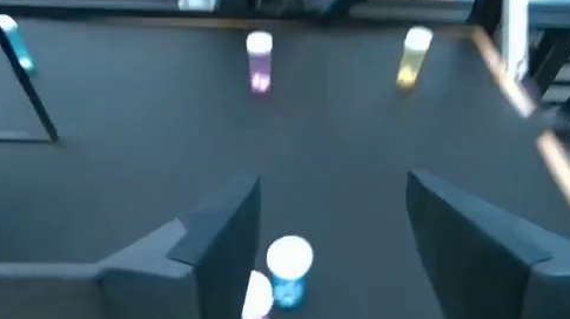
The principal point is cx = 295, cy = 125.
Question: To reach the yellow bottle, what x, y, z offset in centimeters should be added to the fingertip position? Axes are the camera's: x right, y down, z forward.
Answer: (13.1, -12.0, 32.6)

